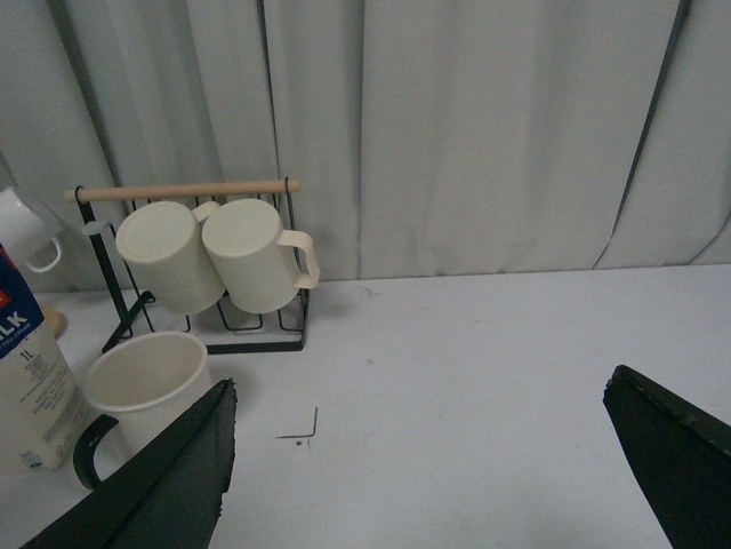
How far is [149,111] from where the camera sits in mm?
474

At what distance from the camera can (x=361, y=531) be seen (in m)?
0.338

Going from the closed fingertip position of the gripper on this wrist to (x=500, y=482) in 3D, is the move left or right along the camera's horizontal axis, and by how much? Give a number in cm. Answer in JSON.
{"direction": "right", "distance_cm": 10.2}

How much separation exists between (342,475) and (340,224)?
31.1cm

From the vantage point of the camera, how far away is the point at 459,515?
347 millimetres

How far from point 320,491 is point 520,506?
15.8 centimetres

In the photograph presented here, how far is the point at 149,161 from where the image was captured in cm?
52.3

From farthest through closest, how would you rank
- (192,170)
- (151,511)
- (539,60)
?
1. (192,170)
2. (539,60)
3. (151,511)

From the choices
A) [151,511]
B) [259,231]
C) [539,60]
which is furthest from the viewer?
[539,60]

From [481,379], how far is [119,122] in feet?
1.595

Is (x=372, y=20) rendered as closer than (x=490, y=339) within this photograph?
Yes

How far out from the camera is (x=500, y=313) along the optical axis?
1.878 feet

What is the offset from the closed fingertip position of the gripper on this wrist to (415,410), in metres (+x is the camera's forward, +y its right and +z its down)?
(0.339, 0.039, 0.103)

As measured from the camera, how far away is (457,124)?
1.684 feet

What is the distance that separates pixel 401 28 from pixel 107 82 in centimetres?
31.5

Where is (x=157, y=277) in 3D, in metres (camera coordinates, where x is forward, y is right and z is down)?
(0.424, -0.196, -0.003)

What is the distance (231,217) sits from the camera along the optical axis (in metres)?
0.431

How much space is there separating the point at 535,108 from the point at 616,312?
0.273 metres

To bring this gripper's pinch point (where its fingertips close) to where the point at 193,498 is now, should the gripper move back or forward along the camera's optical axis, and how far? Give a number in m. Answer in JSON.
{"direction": "back", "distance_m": 0.021}

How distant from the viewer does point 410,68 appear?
47.2 centimetres

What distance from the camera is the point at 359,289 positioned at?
0.626 meters

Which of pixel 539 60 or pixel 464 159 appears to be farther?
pixel 464 159

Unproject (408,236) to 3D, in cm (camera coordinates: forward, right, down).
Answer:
(59.9, 5.5, -5.8)

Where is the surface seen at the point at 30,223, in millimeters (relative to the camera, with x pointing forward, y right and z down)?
(474, -354, -59)

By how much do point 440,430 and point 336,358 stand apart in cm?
14.4

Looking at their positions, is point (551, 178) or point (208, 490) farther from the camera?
point (551, 178)

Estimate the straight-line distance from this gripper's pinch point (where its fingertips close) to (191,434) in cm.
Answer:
4.4
